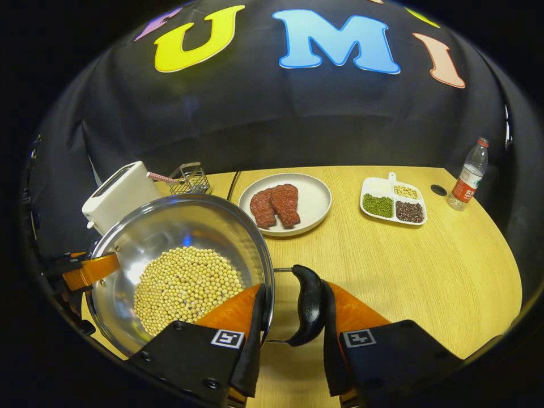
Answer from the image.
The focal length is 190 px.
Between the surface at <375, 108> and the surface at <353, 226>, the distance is 404 mm.
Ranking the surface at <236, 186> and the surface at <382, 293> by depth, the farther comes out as the surface at <236, 186>.
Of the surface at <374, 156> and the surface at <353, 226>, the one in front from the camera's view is the surface at <353, 226>.
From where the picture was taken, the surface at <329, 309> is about 88 mm away.
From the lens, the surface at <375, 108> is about 401 mm away.
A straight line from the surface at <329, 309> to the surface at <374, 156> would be 567 mm long.
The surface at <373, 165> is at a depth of 523 mm.
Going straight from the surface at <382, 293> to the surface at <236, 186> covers 456 mm.
